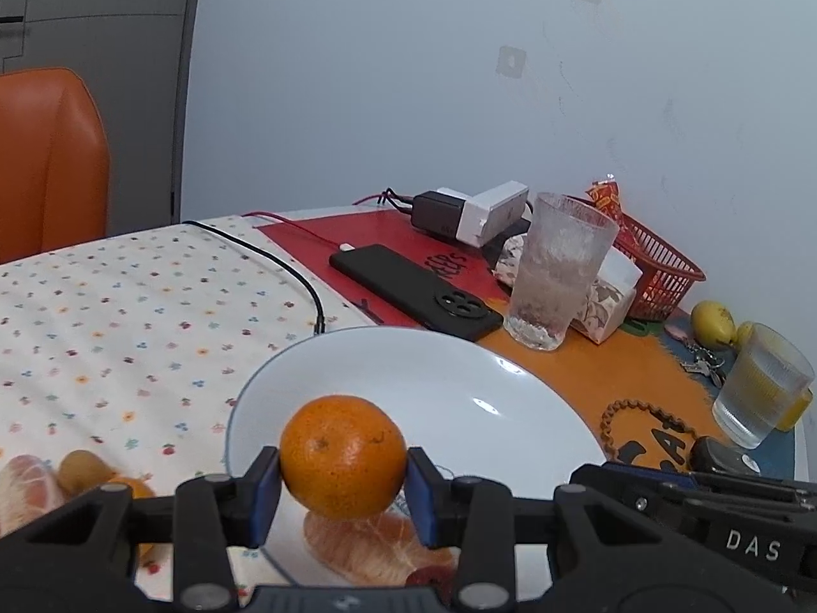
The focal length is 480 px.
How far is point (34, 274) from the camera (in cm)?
36.2
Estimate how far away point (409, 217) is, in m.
0.63
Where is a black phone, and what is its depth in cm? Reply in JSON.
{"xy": [413, 289], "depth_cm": 42.8}
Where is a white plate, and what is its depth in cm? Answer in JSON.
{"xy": [480, 416], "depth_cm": 29.0}
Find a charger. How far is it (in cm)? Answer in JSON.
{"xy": [448, 214], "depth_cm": 53.5}
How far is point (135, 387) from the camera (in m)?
0.27
